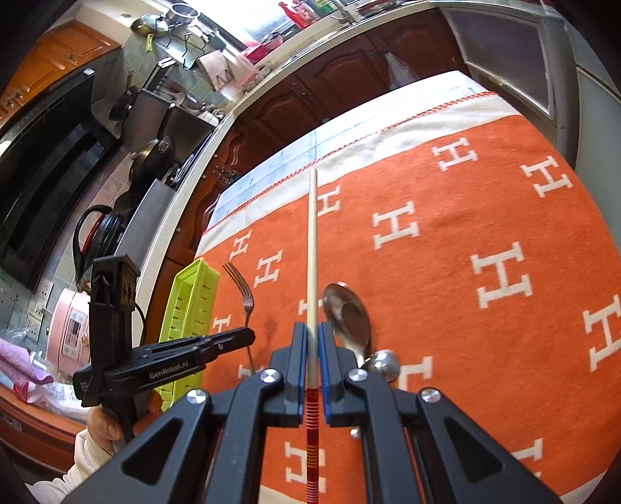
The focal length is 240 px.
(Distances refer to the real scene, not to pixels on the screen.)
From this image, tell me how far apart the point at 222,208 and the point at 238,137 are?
58.1cm

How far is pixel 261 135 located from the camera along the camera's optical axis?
3.397ft

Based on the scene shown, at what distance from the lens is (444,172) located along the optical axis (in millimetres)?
204

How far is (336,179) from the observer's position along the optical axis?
0.31 metres

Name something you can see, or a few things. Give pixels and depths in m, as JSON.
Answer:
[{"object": "chopstick", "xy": [311, 240], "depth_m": 0.142}]

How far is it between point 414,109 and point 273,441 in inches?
18.48

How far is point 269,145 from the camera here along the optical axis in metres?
1.09

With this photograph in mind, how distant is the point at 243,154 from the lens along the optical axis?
91.9 centimetres

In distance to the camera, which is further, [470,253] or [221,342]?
[221,342]

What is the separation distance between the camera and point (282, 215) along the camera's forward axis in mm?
349

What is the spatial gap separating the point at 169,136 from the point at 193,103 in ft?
1.44

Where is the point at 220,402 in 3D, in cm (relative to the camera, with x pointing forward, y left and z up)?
(6.9, 3.2, -4.7)

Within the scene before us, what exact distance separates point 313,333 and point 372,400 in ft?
0.18

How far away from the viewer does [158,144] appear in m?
0.68

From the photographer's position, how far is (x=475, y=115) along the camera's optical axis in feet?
0.66

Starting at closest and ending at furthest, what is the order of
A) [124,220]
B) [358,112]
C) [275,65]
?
[358,112]
[124,220]
[275,65]

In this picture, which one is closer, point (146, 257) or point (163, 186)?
point (146, 257)

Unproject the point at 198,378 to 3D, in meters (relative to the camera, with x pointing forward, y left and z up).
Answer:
(0.297, 0.168, -0.166)
